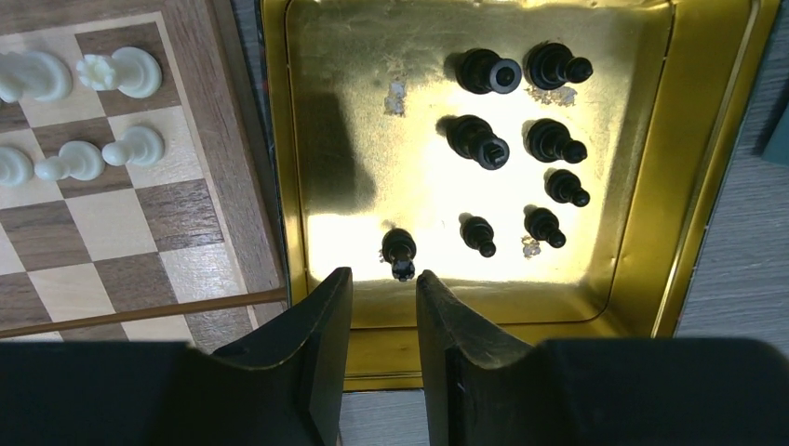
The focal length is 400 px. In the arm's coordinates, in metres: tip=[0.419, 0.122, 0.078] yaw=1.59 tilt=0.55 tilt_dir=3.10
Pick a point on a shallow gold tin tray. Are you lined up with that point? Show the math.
Shallow gold tin tray: pixel (376, 177)
Spot straight below the gripper: (378, 226)
Error right in the picture ≈ -0.001 m
Error up in the picture ≈ 0.026 m
Picture right, in the arm's axes = (cos(yaw), sin(yaw)) = (cos(1.59), sin(1.59)) = (-0.019, 1.000)
Picture up, in the arm's axes = (-sin(yaw), cos(yaw)) = (-1.000, -0.019)
Move = error right × picture right + error up × picture up = -0.001 × (-0.019, 1.000) + 0.026 × (-1.000, -0.019) = (-0.026, -0.001) m
Target = tip + move = (0.419, 0.122) + (-0.026, -0.001) = (0.393, 0.121) m
Length of the move = √((-0.026)² + (-0.001)²) = 0.026 m
Lined up (within 0.02 m)? 0.026 ≥ 0.02, so no
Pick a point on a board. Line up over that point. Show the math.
Board: pixel (149, 237)
Spot straight below the gripper: (378, 226)
Error right in the picture ≈ -0.102 m
Error up in the picture ≈ 0.004 m
Picture right, in the arm's axes = (cos(yaw), sin(yaw)) = (cos(1.59), sin(1.59)) = (-0.019, 1.000)
Picture up, in the arm's axes = (-sin(yaw), cos(yaw)) = (-1.000, -0.019)
Move = error right × picture right + error up × picture up = -0.102 × (-0.019, 1.000) + 0.004 × (-1.000, -0.019) = (-0.002, -0.102) m
Target = tip + move = (0.419, 0.122) + (-0.002, -0.102) = (0.417, 0.020) m
Length of the move = √((-0.002)² + (-0.102)²) = 0.102 m
Already lined up (within 0.02 m)? 0.102 ≥ 0.02, so no
